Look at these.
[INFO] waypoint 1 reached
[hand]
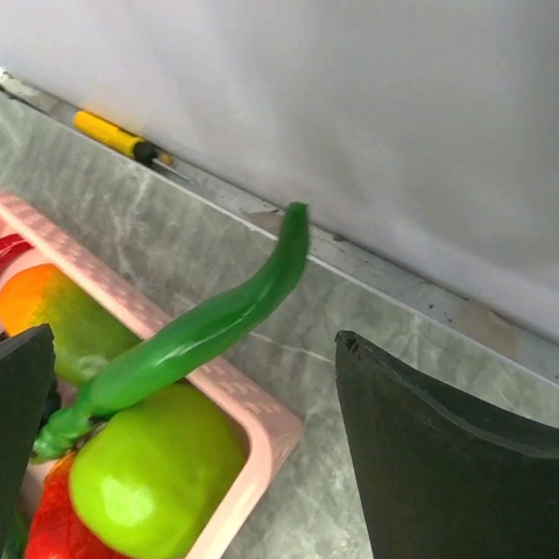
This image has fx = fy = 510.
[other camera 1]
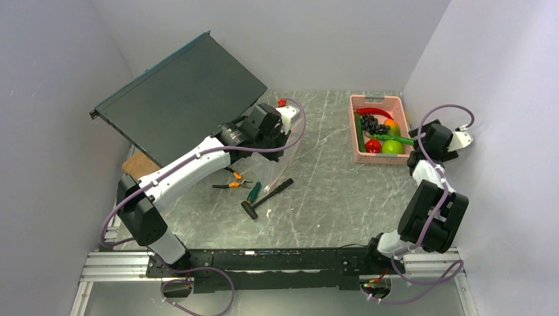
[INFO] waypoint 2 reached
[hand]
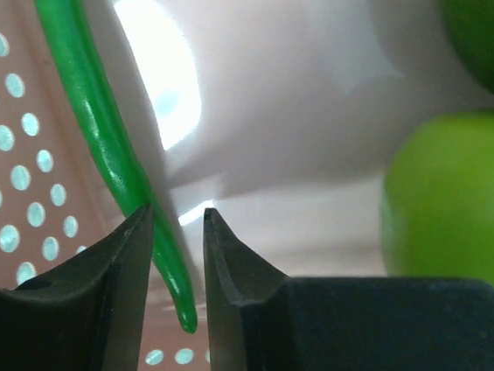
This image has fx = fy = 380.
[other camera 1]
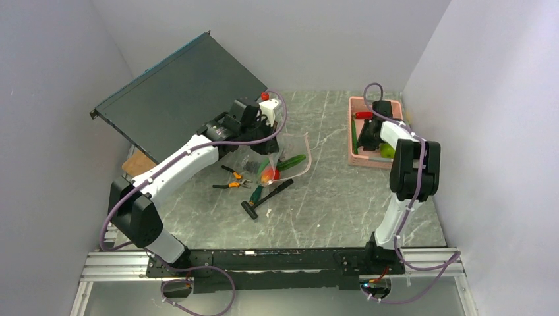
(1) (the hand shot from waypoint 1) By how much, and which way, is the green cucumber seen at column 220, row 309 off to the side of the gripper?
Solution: Right: 9 millimeters.
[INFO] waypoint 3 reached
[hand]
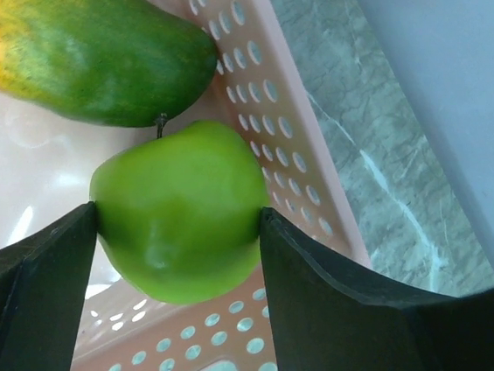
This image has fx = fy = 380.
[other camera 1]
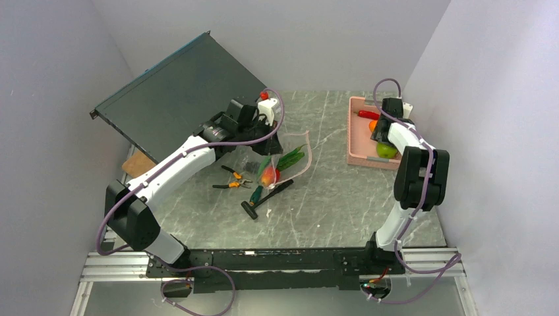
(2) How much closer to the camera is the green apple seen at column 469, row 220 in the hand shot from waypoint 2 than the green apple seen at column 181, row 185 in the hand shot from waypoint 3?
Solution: 46 millimeters.
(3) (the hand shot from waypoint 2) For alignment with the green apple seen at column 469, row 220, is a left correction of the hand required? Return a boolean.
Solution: False
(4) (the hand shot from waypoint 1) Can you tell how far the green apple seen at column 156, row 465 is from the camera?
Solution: 212 millimeters.
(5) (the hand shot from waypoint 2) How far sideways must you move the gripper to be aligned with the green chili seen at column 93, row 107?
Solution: Left: 30 millimeters.
